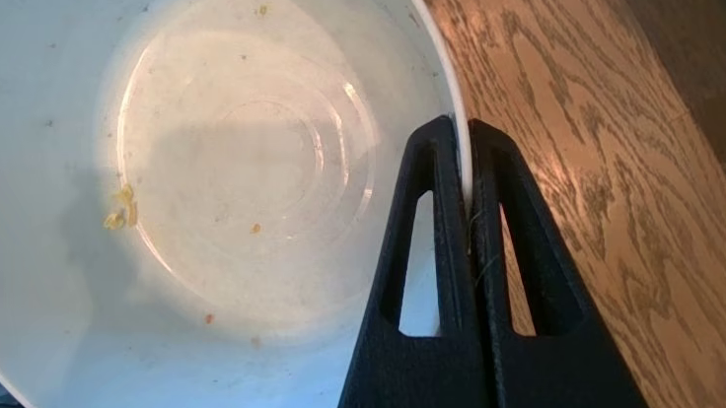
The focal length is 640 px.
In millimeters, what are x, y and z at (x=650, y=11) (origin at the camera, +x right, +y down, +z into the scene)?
(305, -205, 643)

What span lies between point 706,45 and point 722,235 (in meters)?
0.201

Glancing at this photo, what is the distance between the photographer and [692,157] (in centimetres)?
64.0

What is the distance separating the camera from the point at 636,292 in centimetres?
64.4

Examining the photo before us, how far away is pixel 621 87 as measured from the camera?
0.644 meters

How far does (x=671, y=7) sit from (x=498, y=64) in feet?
0.644

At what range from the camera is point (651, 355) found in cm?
64.6

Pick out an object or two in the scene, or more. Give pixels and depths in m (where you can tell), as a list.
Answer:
- wood floor (616, 198): 0.644 m
- bowl (171, 159)

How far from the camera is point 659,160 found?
642 millimetres

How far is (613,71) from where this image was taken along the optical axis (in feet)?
2.116

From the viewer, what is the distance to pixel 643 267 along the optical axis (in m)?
0.643

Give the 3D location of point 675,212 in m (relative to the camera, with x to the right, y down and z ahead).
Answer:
(0.324, 0.009, 0.641)

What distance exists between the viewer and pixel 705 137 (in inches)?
25.16
